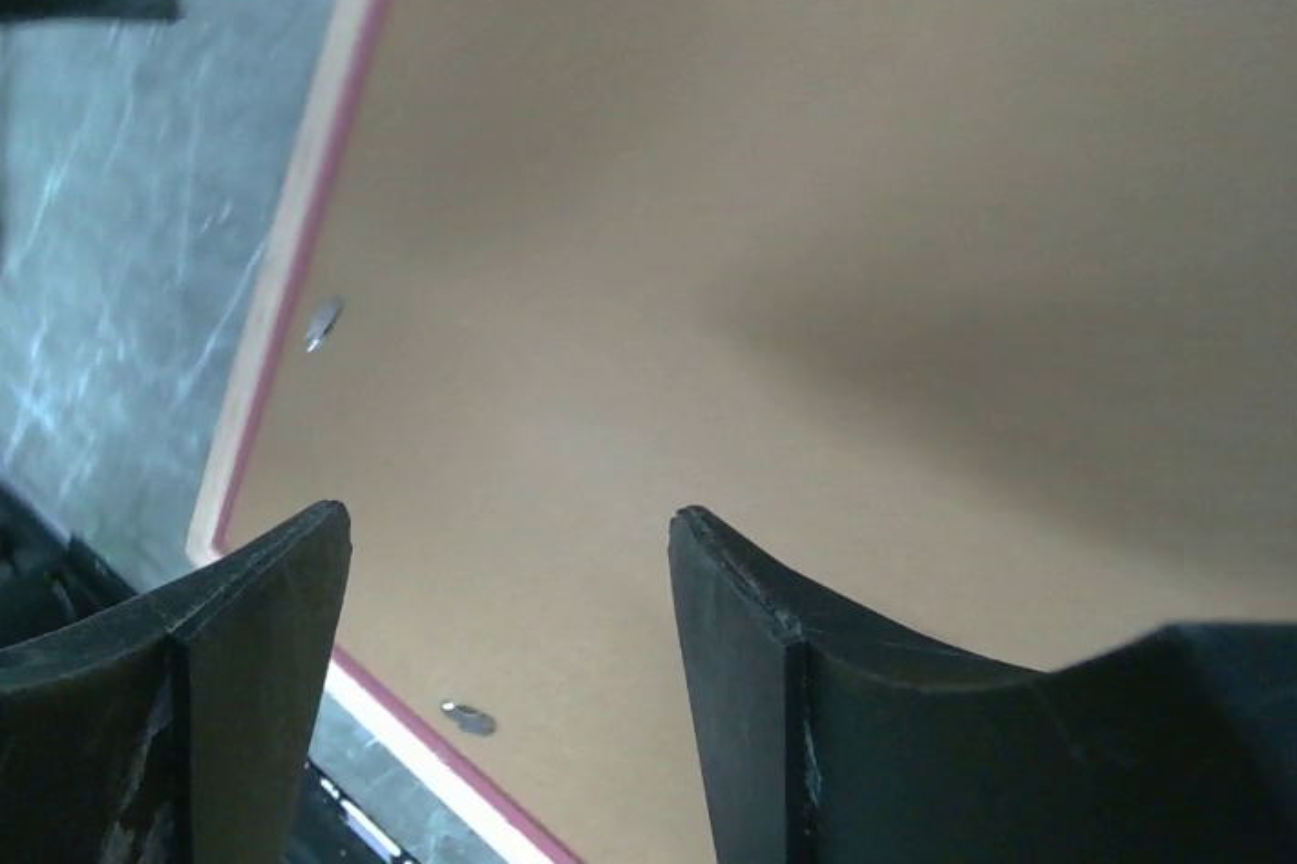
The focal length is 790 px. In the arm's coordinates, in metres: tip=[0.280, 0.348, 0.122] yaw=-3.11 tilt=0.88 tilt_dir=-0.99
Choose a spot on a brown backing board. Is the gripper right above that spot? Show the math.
Brown backing board: pixel (819, 262)
Spot straight below the gripper: (707, 440)
Offset right in the picture ≈ 0.030 m
Offset up in the picture ≈ 0.051 m
Picture right, in the arm's axes = (cos(yaw), sin(yaw)) = (cos(-3.11), sin(-3.11)) = (-1.000, -0.032)
Picture up, in the arm's axes = (-sin(yaw), cos(yaw)) = (0.032, -1.000)
Move = offset right * picture right + offset up * picture up = 0.030 * (-1.000, -0.032) + 0.051 * (0.032, -1.000) = (-0.028, -0.052) m
New position = tip + move = (0.280, 0.348) + (-0.028, -0.052) = (0.252, 0.296) m
Distance to move = sqrt((-0.028)^2 + (-0.052)^2) = 0.059 m
Lined up (within 0.02 m)? 0.059 >= 0.02, so no
